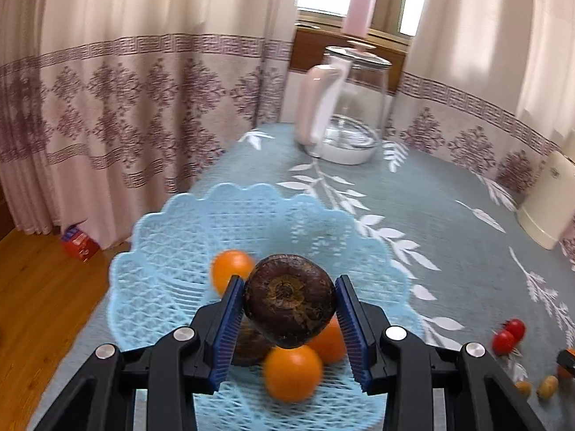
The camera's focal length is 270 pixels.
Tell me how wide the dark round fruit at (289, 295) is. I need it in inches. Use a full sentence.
The breadth of the dark round fruit at (289, 295) is about 1.5 in.

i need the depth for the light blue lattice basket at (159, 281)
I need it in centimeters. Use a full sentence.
In this image, the depth of the light blue lattice basket at (159, 281) is roughly 18.1 cm.

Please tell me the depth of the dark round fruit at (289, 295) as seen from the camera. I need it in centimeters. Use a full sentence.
The z-distance from the camera to the dark round fruit at (289, 295) is 10.8 cm.

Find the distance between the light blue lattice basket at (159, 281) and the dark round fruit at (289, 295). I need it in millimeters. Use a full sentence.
Between the light blue lattice basket at (159, 281) and the dark round fruit at (289, 295), the distance is 122 mm.

